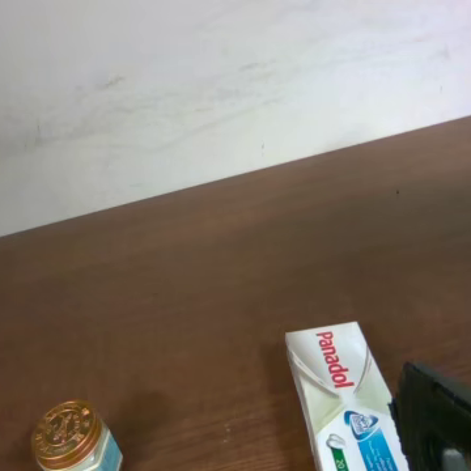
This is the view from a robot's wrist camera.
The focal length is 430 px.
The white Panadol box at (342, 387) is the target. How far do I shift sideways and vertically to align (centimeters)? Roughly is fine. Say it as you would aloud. Right nine centimetres, down twelve centimetres.
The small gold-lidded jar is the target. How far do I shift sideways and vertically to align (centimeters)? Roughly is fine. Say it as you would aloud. Left six centimetres, down thirteen centimetres.
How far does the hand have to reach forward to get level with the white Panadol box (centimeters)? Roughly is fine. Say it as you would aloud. Eleven centimetres.
